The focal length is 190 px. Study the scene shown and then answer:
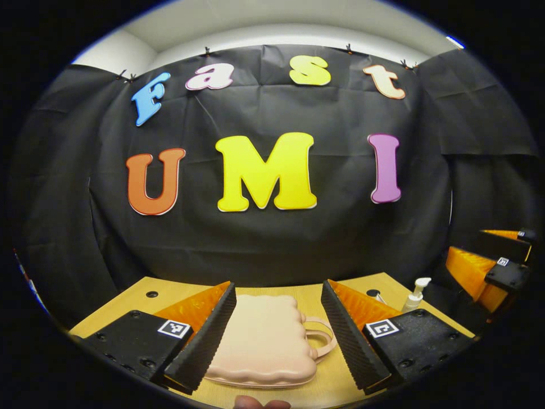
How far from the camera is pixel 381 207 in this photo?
60.7cm

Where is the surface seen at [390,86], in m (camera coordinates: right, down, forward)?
(0.565, -0.670, 0.553)

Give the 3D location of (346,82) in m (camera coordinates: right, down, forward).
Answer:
(0.314, -0.616, 0.570)

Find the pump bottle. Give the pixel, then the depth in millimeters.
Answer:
(415, 294), 282 millimeters

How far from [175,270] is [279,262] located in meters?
0.435

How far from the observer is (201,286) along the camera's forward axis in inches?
23.04

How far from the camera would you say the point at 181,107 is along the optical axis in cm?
57.8

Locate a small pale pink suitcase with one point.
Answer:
(264,341)

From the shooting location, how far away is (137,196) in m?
0.598

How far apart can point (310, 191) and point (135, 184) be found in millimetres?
710

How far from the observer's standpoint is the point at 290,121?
1.912 feet

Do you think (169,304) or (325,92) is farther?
(325,92)

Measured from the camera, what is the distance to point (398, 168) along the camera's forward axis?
1.934ft

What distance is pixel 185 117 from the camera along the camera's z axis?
58.2 cm

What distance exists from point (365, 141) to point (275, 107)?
1.230 feet

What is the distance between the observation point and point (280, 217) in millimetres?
606

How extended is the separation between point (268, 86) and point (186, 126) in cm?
36.7

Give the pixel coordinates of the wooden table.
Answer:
(108,307)
